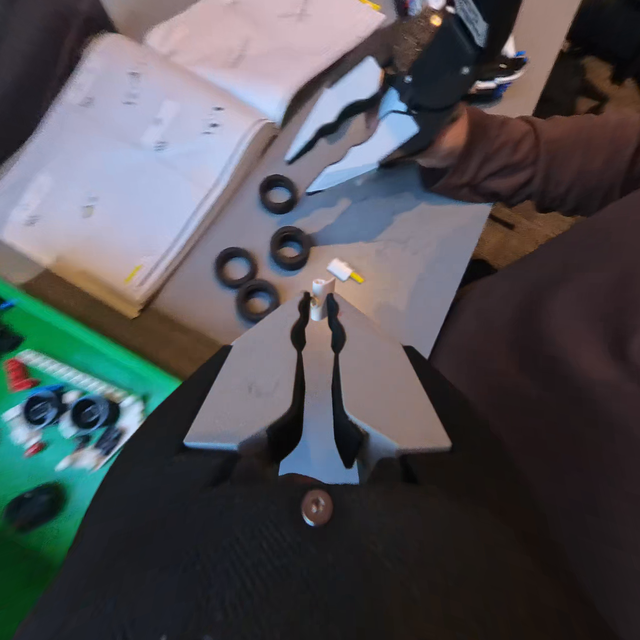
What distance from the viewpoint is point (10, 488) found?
0.752 feet

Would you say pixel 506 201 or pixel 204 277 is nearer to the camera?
pixel 204 277

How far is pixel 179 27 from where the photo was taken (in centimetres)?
32.7

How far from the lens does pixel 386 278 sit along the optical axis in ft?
0.999

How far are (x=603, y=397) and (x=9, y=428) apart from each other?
453 mm

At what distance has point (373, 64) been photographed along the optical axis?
21.7cm

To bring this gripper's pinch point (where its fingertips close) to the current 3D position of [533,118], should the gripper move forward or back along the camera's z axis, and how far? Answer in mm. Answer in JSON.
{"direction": "forward", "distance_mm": 137}

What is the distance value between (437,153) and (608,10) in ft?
3.643

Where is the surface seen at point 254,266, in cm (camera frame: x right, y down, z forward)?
(-6.8, -5.5, 27.8)

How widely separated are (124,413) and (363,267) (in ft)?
0.902

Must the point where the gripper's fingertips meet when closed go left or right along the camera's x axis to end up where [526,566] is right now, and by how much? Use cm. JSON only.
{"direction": "right", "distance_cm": 3.4}

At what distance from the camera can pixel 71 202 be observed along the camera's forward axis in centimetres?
27.3

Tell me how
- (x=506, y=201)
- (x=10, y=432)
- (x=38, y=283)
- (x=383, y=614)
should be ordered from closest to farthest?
(x=383, y=614), (x=10, y=432), (x=38, y=283), (x=506, y=201)

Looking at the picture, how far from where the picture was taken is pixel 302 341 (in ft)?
0.364

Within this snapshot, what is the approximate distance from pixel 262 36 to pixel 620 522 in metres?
0.560

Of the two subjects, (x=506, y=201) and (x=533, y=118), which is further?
(x=506, y=201)

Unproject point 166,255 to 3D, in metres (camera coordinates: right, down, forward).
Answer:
(-0.155, -0.065, 0.272)

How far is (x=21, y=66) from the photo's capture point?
263mm

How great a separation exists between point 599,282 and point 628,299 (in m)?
0.022

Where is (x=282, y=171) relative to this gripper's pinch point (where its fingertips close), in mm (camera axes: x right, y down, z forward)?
(-44, -162, 167)

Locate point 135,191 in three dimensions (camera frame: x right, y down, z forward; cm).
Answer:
(-18.9, -13.2, 27.6)

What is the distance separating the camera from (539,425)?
0.603ft

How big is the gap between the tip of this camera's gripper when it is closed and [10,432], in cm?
30.7

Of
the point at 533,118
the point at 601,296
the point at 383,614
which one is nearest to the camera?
the point at 383,614

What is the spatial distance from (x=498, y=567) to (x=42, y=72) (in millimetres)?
493

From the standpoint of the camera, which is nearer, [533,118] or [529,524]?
[529,524]

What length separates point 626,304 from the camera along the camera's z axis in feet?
0.550
